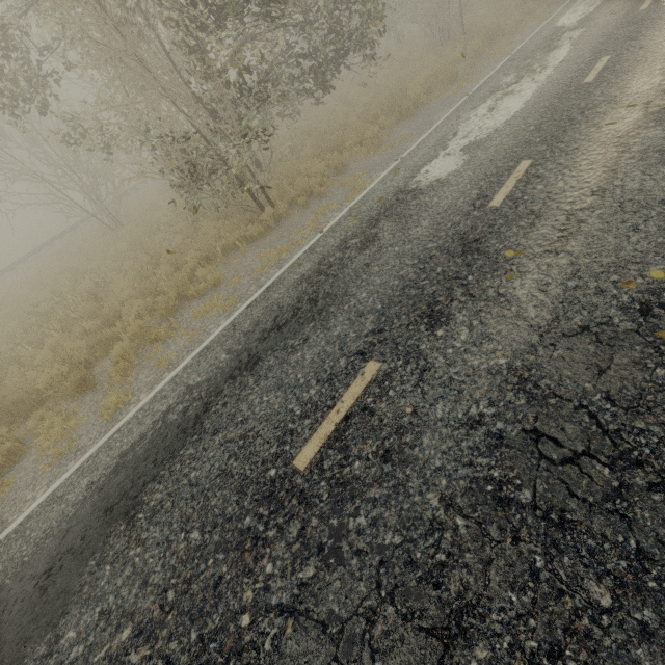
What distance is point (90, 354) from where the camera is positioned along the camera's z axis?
836cm

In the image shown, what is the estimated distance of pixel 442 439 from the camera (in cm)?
310

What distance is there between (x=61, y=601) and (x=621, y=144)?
9542 mm

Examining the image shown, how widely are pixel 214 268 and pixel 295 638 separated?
8.37m

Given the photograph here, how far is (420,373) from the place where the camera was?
370 centimetres

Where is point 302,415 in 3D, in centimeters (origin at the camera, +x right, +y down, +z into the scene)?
(-35, 98, 395)

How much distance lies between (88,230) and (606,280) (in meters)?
29.6

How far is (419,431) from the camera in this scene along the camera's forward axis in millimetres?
3232

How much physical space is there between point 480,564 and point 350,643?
107 centimetres

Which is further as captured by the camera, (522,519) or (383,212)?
(383,212)

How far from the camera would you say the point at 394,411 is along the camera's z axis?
3.49m

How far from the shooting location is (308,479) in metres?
3.34

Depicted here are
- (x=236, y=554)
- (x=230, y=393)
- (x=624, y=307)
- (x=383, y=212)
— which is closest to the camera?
(x=236, y=554)

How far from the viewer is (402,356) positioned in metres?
3.96

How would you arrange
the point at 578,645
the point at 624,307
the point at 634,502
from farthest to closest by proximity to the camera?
the point at 624,307 → the point at 634,502 → the point at 578,645

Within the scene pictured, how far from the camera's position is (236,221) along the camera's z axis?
11.2 m

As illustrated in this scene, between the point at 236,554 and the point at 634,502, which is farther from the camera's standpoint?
the point at 236,554

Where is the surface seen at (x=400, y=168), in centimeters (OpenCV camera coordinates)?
(173, -416, 846)

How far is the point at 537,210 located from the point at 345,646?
5588mm

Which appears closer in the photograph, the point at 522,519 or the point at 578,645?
the point at 578,645

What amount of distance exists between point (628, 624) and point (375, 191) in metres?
8.03

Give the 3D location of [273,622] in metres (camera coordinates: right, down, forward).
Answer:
(-0.46, 2.28, 2.61)

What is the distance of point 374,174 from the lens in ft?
31.1
